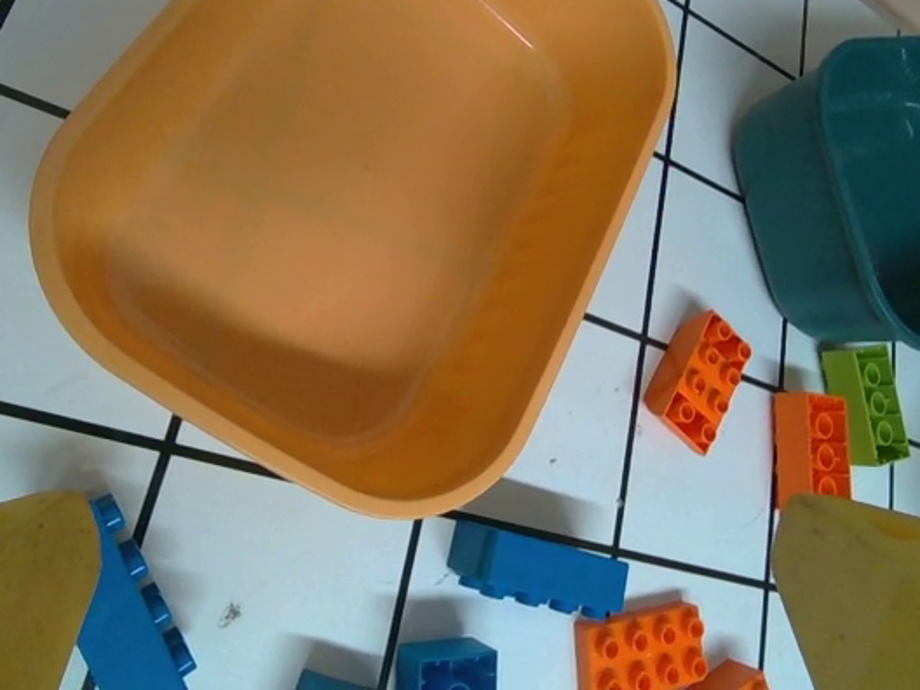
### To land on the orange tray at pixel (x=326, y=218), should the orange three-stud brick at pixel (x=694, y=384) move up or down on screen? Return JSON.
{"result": "up"}

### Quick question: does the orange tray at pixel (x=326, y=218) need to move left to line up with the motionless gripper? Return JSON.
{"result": false}

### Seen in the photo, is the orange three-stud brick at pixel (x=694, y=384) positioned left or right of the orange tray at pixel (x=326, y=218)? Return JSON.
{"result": "right"}

